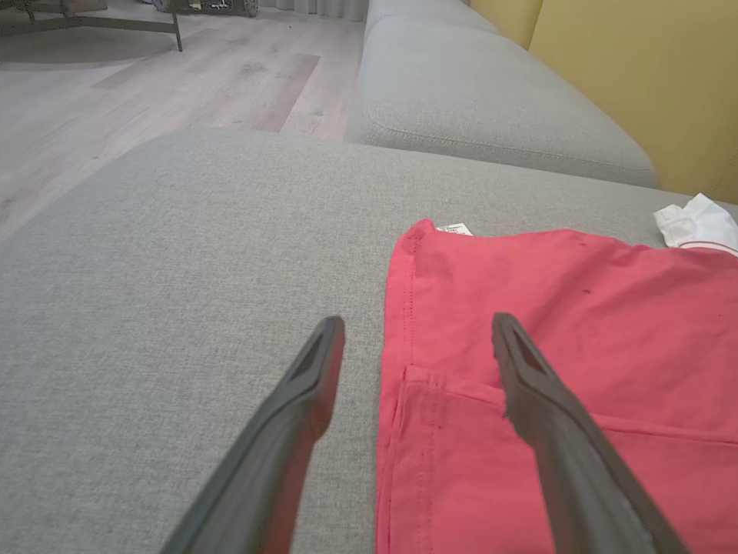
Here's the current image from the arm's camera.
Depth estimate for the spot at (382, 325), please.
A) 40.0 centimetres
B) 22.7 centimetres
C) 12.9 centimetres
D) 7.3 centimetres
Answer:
B
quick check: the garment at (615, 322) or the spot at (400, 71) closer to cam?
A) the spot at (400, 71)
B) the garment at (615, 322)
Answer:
B
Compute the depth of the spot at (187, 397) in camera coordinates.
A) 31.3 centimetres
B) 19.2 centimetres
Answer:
B
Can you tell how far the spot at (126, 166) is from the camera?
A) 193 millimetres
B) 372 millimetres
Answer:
B
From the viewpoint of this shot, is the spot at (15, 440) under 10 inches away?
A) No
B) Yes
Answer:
B
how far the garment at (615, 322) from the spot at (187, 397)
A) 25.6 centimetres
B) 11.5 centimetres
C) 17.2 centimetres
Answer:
A
